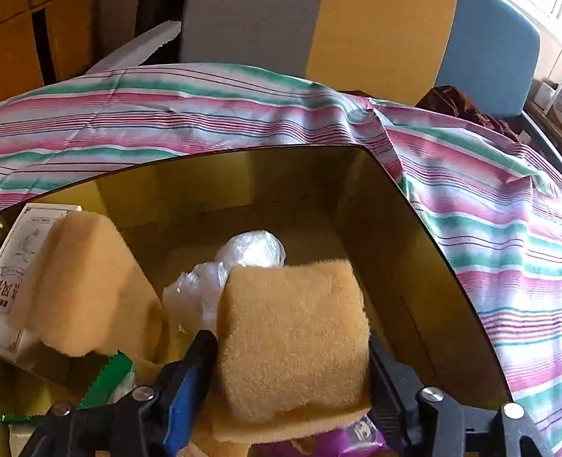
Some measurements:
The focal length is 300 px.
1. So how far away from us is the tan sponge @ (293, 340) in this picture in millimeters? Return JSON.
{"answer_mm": 95}
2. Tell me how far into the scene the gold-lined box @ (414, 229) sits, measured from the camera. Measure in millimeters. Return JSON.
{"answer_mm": 167}
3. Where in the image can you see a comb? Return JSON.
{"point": null}
